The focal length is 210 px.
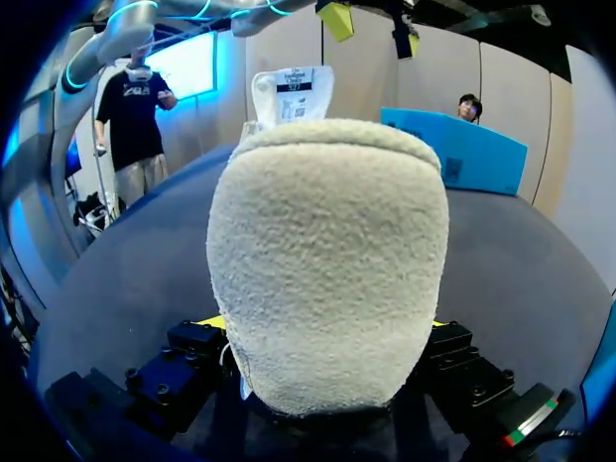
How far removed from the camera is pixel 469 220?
0.23 m

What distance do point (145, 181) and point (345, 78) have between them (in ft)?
5.09

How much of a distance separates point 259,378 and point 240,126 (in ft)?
6.74

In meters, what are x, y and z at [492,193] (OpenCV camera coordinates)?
(0.411, -0.089, 0.328)

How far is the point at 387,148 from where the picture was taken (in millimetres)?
45

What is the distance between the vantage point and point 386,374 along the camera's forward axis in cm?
4.9

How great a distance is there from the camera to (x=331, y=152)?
0.04 m

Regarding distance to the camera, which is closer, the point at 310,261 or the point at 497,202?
the point at 310,261

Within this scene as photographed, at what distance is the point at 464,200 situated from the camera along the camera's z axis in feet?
0.95

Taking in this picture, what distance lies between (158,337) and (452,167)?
1.576ft

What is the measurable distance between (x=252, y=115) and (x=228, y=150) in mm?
1221

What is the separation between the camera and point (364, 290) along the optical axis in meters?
0.05

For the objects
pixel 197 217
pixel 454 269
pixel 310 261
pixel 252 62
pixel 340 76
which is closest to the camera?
pixel 310 261

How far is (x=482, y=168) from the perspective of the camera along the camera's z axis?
30.5 centimetres

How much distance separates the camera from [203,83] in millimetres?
1395

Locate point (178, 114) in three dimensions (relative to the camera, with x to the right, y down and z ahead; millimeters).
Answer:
(-1289, -1141, 1519)

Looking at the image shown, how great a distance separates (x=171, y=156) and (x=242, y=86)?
100.3 cm

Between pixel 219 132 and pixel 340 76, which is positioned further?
pixel 219 132

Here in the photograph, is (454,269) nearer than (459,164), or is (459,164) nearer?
(454,269)

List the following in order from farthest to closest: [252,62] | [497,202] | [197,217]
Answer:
[252,62], [497,202], [197,217]

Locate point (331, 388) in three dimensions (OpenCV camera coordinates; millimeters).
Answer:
(6, 46, 49)

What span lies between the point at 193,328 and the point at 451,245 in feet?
0.79

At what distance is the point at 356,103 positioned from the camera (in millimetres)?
1389
